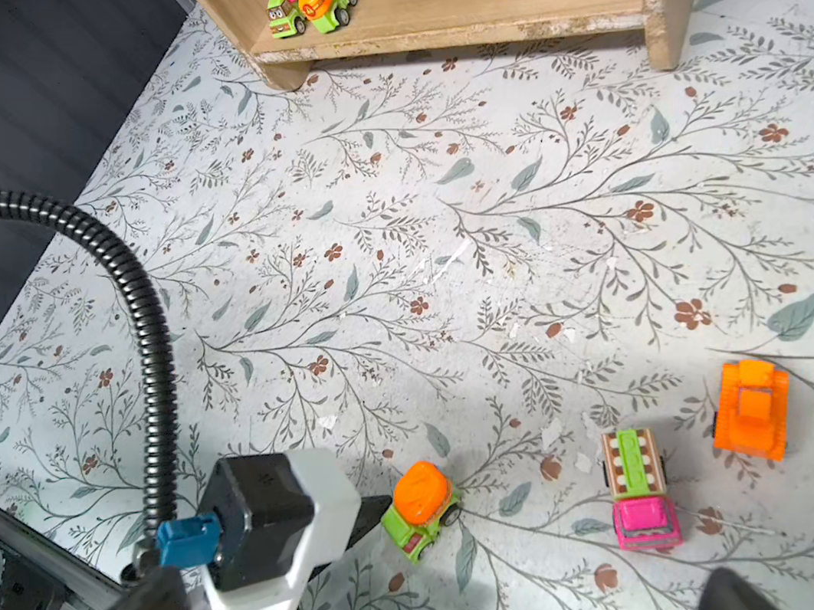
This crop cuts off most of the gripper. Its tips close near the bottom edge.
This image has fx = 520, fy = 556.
Distance of the orange car located at (754, 384) from the gripper fingertips?
(a) 8 inches
(b) 4 inches
(c) 2 inches
(a)
